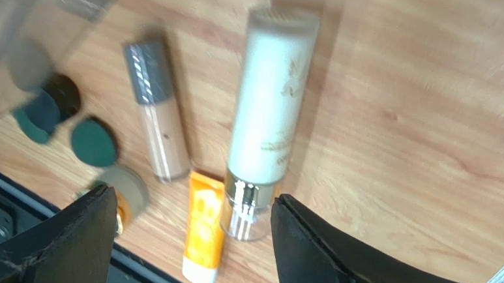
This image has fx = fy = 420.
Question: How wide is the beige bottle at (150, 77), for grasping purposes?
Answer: 3cm

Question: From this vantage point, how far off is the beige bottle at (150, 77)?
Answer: 31cm

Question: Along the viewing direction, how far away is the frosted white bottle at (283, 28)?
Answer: 24cm

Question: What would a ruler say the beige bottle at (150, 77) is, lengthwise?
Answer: 11cm

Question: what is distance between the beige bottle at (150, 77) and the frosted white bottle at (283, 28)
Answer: 11cm

